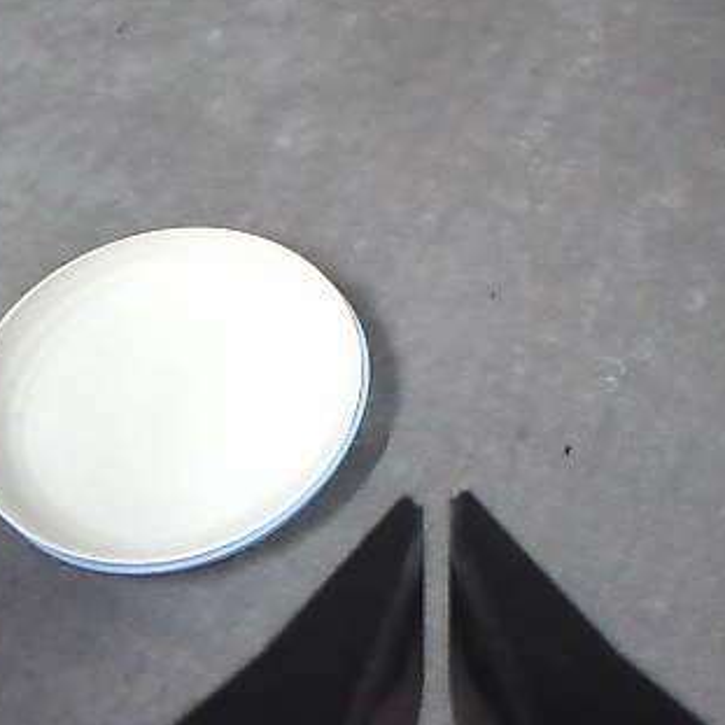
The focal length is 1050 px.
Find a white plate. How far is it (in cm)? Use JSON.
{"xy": [166, 397], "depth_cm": 55.6}
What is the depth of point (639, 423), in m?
0.526
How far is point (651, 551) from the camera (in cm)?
48.3
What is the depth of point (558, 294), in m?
0.585
